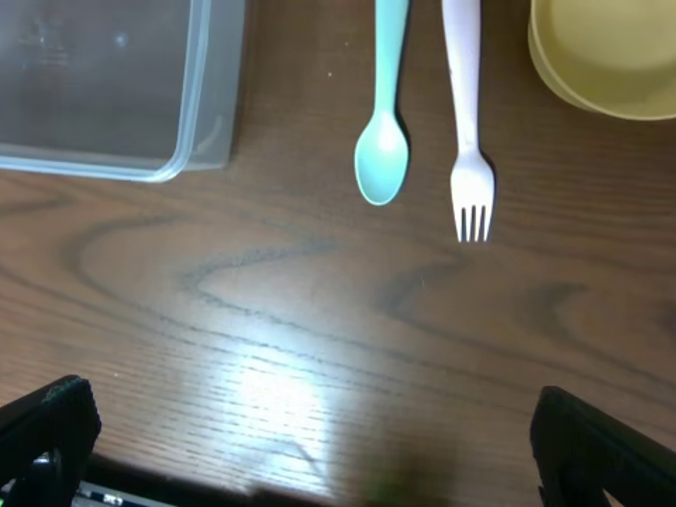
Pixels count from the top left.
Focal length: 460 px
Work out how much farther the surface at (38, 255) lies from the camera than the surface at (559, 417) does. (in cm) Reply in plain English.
Relative to the surface at (559, 417), the surface at (38, 255) is further back by 24.3 centimeters.
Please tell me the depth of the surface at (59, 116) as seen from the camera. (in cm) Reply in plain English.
In this image, the depth of the surface at (59, 116) is roughly 31.2 centimeters.
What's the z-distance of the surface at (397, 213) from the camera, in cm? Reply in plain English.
Seen from the camera, the surface at (397, 213) lies at a depth of 30.2 centimeters.
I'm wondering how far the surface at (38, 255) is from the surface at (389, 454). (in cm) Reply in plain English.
The segment joining the surface at (389, 454) and the surface at (38, 255) has a length of 29.8 centimeters.
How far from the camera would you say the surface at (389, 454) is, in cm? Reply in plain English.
Relative to the camera, the surface at (389, 454) sits at a depth of 32.6 centimeters.
